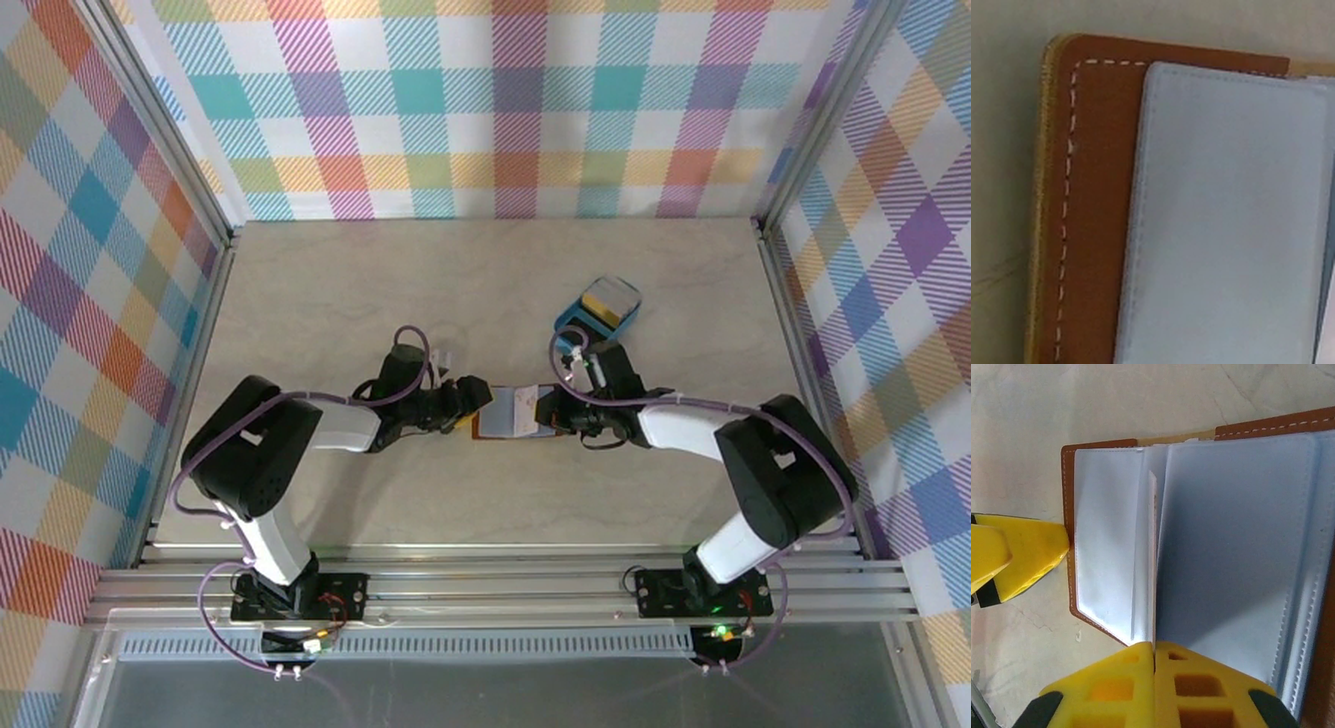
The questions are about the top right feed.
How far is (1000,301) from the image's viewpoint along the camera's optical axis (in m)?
0.097

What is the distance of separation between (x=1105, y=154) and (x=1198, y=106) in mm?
19

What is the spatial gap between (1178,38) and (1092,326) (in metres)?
0.051

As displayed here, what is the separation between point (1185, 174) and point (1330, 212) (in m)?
0.048

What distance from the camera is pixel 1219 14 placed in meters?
0.121

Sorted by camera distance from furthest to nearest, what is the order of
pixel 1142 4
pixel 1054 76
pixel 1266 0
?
pixel 1266 0, pixel 1142 4, pixel 1054 76

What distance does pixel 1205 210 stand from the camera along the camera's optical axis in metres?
0.109

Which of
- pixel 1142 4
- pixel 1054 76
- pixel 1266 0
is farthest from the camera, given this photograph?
pixel 1266 0

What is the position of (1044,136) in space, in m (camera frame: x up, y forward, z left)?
(0.006, 0.089, 0.014)

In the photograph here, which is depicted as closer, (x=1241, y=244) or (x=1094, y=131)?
(x=1094, y=131)

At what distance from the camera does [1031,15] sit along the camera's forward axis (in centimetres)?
9.4

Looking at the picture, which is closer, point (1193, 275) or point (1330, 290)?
point (1193, 275)

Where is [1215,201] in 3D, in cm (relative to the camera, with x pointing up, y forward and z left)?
(-0.3, 11.0, -1.1)

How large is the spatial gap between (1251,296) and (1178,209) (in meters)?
0.028

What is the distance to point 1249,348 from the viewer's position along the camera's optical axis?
4.85 inches

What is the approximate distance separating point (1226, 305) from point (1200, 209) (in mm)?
20

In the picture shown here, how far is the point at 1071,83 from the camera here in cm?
8.9

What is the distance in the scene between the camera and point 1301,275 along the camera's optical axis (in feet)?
0.432

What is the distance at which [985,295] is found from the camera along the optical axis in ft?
0.313

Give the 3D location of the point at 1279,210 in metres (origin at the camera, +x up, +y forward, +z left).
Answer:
(-0.006, 0.123, -0.024)

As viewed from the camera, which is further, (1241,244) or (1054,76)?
(1241,244)

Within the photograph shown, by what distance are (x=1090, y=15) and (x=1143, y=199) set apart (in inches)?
1.14

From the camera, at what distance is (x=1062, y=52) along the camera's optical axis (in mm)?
87
